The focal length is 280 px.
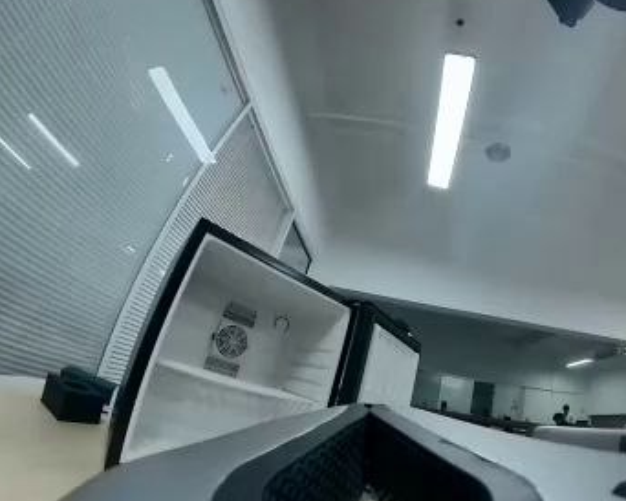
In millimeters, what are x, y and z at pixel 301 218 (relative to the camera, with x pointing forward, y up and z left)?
(2766, 318, 121)

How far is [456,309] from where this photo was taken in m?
2.82

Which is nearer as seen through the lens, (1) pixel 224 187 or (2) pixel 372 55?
(1) pixel 224 187

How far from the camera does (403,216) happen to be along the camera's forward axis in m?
3.10

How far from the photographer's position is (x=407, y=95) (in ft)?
7.11

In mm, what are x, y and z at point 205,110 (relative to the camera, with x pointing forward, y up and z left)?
(1378, 729, 574)

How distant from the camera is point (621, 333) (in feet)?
6.74

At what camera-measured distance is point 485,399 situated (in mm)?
3867

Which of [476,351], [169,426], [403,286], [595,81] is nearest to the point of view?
[169,426]

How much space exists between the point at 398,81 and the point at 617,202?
246.1 centimetres

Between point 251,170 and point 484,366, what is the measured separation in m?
4.78

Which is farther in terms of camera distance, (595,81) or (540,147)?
(540,147)

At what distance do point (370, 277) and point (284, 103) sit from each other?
83.09 inches

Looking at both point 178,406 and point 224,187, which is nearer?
point 178,406

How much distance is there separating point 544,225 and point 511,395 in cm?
342.1

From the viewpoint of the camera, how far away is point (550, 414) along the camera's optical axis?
3.31m

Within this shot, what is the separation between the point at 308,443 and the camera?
0.07m

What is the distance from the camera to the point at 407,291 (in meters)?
3.06

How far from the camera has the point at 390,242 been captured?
347.0 centimetres

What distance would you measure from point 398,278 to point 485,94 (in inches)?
85.17

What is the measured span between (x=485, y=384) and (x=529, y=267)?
103.03 inches

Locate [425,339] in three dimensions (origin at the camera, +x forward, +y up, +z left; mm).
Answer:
(4542, -1610, -2000)

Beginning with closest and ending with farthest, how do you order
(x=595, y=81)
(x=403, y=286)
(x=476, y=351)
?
(x=595, y=81) < (x=403, y=286) < (x=476, y=351)
